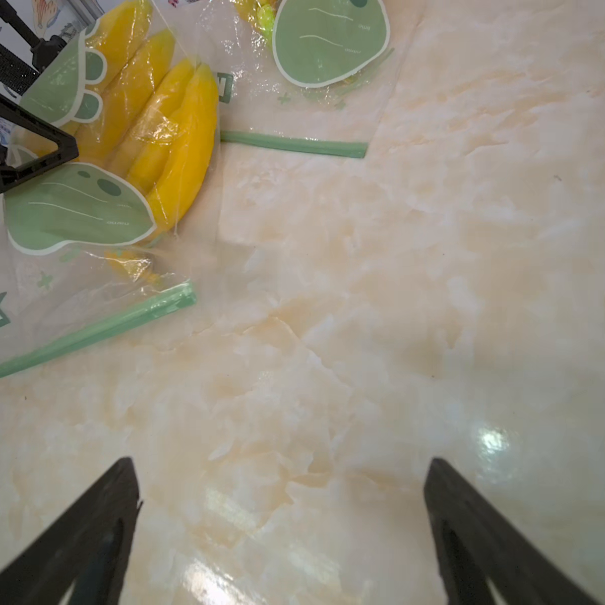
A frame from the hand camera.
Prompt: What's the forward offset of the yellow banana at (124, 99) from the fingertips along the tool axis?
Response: Approximately 25.9 centimetres.

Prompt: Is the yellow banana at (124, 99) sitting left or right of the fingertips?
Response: Left.

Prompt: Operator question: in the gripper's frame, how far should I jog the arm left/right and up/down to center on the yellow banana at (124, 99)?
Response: Left by 14.0 centimetres, up by 9.4 centimetres.

